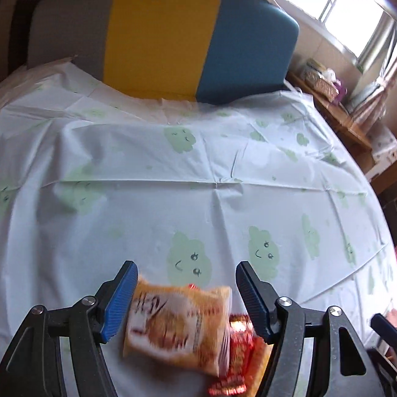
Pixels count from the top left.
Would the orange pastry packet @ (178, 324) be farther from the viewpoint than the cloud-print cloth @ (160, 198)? nope
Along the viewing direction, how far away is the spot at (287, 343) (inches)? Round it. approx. 2 inches
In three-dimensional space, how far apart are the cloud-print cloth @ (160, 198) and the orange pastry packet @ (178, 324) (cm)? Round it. approx. 13 centimeters
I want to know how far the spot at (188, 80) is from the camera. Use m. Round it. approx. 0.63 meters
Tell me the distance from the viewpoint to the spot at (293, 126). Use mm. approx. 567 millimeters
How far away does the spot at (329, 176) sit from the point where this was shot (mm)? approx. 347 millimeters
